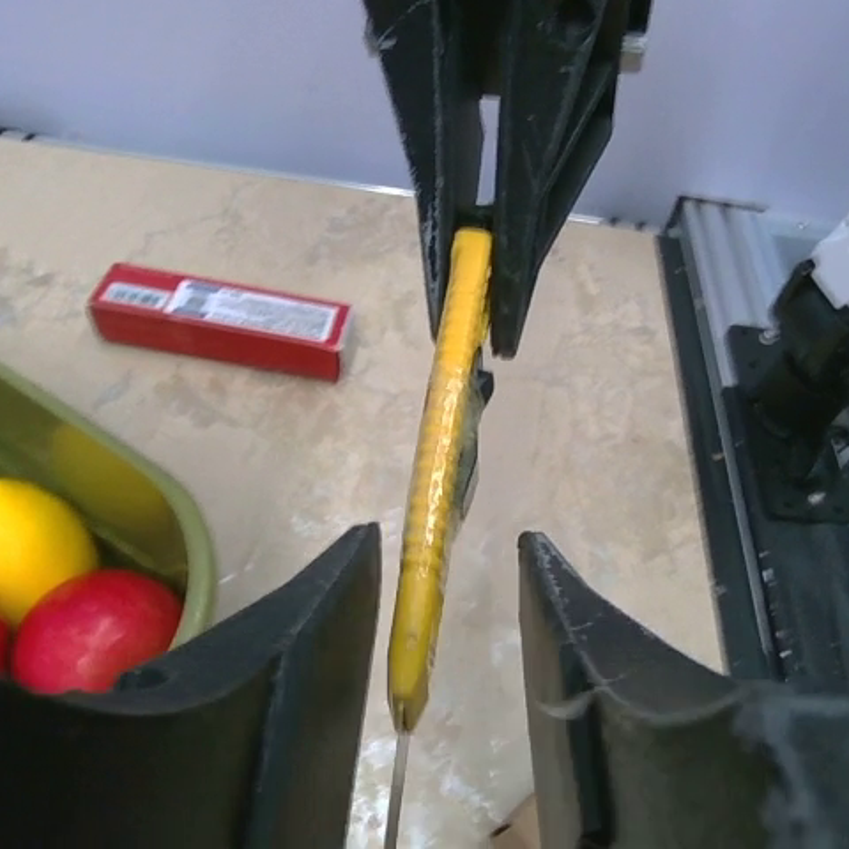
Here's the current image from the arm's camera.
Query: If I drag the yellow lemon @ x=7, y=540 straight away from the slim yellow ribbed cutter, which way does it move in the image, right or left?
A. right
B. left
Result: B. left
Query: After a quarter turn to the right, which edge would the red apple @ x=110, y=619 be closer to, the top or bottom?
A. top
B. bottom
Result: A. top
Query: Suppose the slim yellow ribbed cutter slid a tiny bit left within the picture. Would its on-screen distance from the red apple grow?
A. yes
B. no
Result: B. no
Query: Is it false that the yellow lemon is closer to the camera than the slim yellow ribbed cutter?
A. no
B. yes
Result: B. yes
Query: In a y-up frame laid over the photo, is the y component of the offset vector from the slim yellow ribbed cutter toward the yellow lemon positive or negative?
A. positive
B. negative
Result: B. negative
Query: A rangefinder aimed at the slim yellow ribbed cutter accidentally measured the yellow lemon instead. Is the resulting reading for the slim yellow ribbed cutter too high or too low?
A. too high
B. too low
Result: A. too high
